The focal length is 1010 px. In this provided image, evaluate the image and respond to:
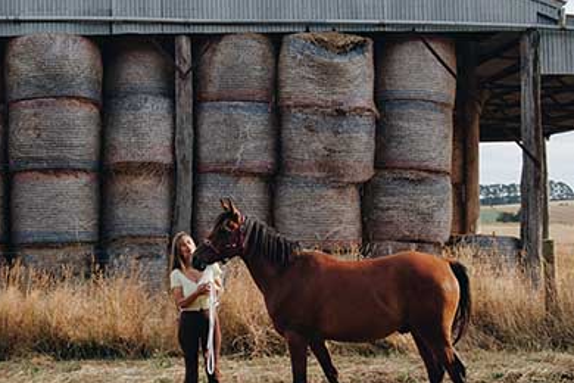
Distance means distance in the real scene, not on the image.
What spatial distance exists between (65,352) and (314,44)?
6426 mm

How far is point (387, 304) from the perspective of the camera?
7826 mm

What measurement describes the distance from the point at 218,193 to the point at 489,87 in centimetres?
884

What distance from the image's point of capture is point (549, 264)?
490 inches

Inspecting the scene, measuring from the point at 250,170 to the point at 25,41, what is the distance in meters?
3.88

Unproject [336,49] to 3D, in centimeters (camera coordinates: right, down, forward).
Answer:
(73, -212, 1503)

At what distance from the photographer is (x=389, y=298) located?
7837 mm

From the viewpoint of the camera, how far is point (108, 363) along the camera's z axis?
1037 centimetres

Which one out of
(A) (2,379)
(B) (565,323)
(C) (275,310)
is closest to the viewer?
(C) (275,310)

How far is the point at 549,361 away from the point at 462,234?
7.04 m

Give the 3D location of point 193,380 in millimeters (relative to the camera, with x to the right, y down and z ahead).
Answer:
(-755, 1521, 8132)

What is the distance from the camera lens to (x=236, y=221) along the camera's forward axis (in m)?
7.91

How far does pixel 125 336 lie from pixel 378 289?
156 inches

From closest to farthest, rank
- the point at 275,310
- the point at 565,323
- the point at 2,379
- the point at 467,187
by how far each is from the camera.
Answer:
the point at 275,310 < the point at 2,379 < the point at 565,323 < the point at 467,187

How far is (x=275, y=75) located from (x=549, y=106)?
9.87 meters

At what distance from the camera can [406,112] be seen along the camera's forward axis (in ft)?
51.4

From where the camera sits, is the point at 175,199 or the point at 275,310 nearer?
the point at 275,310

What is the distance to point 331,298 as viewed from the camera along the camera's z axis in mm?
7825

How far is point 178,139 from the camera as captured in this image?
49.5 ft

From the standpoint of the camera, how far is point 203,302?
8.13m

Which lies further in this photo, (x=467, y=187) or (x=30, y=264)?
(x=467, y=187)

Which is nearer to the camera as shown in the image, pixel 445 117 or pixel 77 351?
pixel 77 351

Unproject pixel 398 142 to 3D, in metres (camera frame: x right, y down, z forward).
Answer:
(1.69, -0.76, 15.58)
